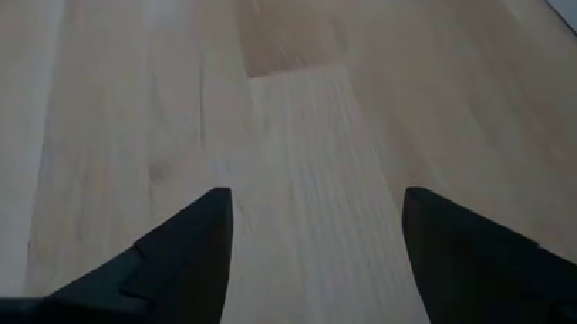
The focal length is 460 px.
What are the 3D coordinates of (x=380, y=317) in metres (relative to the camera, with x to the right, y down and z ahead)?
(0.030, 0.051, 0.156)

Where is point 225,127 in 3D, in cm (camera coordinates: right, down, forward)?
(-2.7, -1.5, 19.2)

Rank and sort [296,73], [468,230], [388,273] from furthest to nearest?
[296,73] → [388,273] → [468,230]

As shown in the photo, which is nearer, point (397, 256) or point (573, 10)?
point (397, 256)

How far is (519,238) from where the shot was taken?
7.9 centimetres

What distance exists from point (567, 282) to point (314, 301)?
0.102m

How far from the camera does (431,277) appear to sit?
0.306 ft

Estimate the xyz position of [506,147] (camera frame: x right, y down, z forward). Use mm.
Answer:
(88, -6, 189)

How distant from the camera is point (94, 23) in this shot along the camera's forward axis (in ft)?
0.736

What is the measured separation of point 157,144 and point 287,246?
2.71 inches

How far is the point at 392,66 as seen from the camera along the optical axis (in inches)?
8.27

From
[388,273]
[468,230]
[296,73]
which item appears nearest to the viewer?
[468,230]

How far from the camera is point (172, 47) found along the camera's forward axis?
8.49 inches

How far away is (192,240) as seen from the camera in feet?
0.252

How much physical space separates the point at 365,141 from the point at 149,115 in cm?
9.2

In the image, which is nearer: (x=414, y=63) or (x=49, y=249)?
(x=49, y=249)

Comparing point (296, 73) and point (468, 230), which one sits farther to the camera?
point (296, 73)

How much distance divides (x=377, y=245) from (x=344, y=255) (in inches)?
0.49

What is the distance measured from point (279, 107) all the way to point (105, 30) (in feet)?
0.325

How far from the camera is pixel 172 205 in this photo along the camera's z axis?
0.174m

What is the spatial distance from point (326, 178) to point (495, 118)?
3.07 inches

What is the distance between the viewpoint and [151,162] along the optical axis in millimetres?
184

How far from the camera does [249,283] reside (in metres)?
0.161
